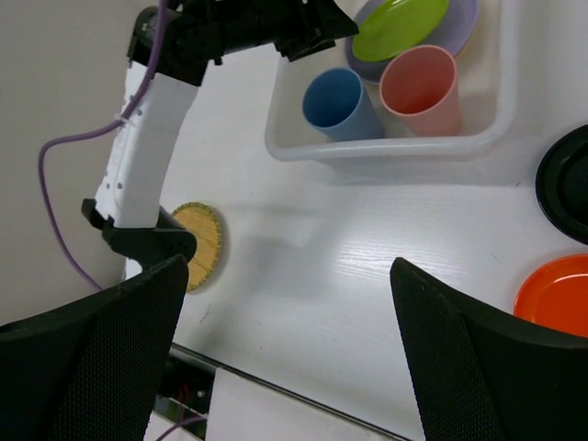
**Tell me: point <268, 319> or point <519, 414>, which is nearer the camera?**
point <519, 414>

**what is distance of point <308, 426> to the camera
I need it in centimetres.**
about 52.2cm

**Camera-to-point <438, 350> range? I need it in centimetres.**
about 9.6cm

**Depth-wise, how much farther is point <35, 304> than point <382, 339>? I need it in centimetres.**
about 22.5cm

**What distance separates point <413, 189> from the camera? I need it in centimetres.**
about 51.8cm

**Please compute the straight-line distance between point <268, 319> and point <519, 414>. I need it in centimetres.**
about 56.0cm

